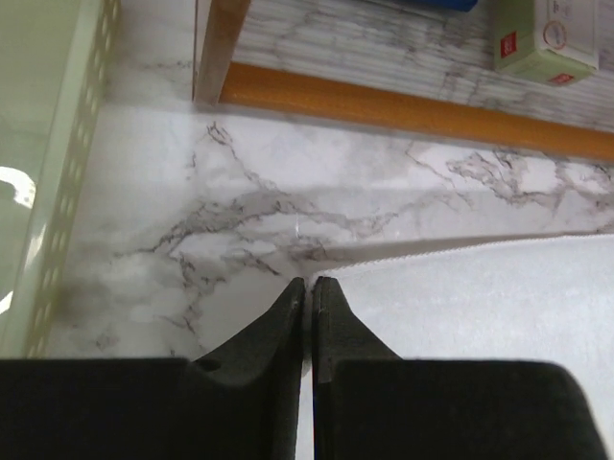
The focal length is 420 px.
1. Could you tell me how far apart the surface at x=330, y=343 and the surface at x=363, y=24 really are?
About 22.7 cm.
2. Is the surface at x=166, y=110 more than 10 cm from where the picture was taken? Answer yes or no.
Yes.
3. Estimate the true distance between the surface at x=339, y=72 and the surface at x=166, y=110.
About 10.2 cm.
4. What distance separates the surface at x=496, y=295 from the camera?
About 28.4 cm.
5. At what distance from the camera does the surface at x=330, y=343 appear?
About 8.6 cm.
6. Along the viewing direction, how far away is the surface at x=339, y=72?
About 24.8 cm.
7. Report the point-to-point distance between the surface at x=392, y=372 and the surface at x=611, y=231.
About 37.4 cm.
